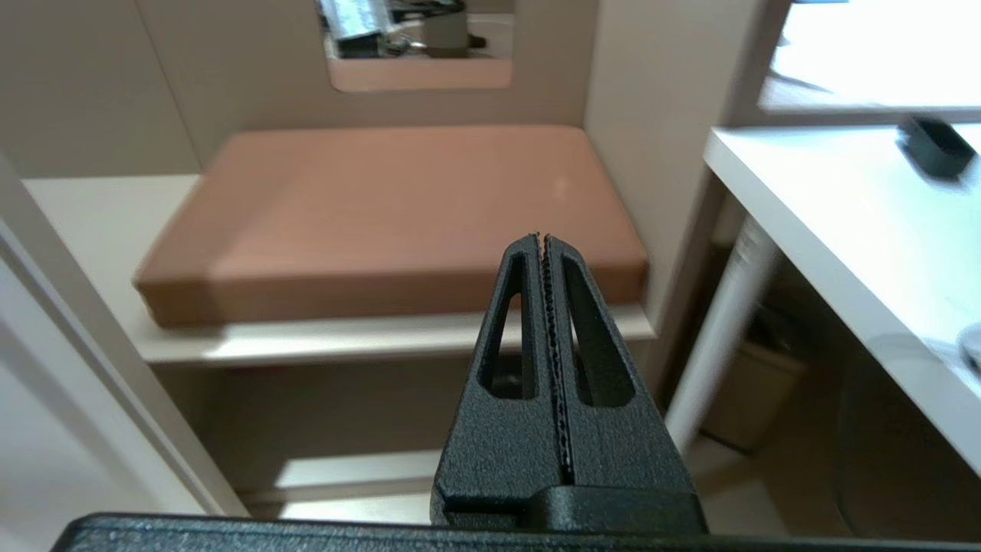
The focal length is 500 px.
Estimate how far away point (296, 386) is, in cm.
103.4
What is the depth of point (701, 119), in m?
0.520
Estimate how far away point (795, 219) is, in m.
0.379
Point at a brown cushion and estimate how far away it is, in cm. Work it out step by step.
Location: (359, 221)
Edges: (164, 232), (621, 208)
Apparent size = sqrt((621 - 164)^2 + (232 - 208)^2) = 458 px
Physical size ≈ 66.4 cm
Distance = focal length * physical size / apparent size = 500 * 66.4 / 458 = 72.5 cm
